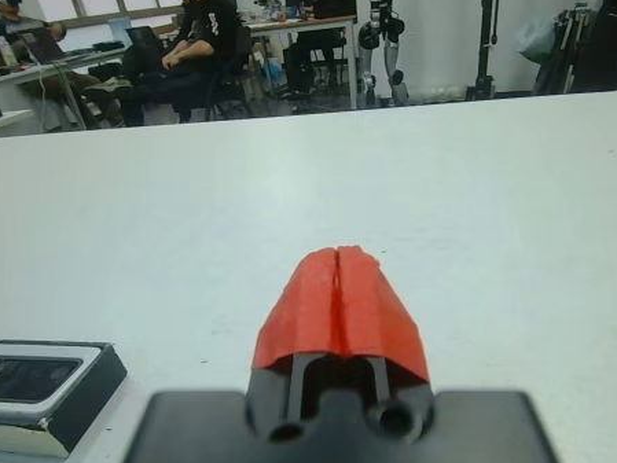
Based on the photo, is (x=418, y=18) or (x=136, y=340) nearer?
(x=136, y=340)

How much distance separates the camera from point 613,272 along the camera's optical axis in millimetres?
222

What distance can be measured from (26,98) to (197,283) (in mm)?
2756

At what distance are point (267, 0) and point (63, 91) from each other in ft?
4.973

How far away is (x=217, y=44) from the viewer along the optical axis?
2.587 meters

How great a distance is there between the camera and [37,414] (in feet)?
0.525

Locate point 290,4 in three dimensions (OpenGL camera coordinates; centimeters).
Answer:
(-11.2, 150.7, -304.2)

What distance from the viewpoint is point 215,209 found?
387 millimetres

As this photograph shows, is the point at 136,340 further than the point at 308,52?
No

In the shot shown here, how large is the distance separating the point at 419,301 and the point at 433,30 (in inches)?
120.25

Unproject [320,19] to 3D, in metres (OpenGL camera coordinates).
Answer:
(0.088, 1.352, -2.899)

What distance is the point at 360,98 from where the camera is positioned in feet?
9.611

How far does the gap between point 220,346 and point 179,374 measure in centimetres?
2.5

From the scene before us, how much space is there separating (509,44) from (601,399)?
119.75 inches

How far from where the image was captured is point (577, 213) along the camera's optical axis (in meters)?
0.290

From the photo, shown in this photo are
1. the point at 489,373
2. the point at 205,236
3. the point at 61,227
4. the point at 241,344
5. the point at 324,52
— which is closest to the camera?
the point at 489,373

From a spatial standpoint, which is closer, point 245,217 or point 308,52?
point 245,217

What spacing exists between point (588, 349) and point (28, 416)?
241 mm

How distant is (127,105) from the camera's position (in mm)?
2595

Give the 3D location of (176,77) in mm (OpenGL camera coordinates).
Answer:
(-757, 874, -2594)

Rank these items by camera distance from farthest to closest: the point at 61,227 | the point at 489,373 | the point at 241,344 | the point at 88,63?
the point at 88,63
the point at 61,227
the point at 241,344
the point at 489,373

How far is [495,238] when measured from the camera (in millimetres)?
275

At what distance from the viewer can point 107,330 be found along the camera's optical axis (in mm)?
242
